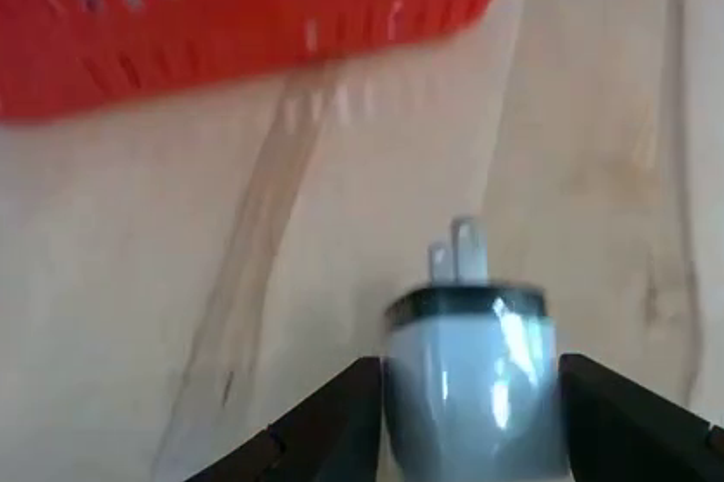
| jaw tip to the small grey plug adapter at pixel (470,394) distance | 9 millimeters |
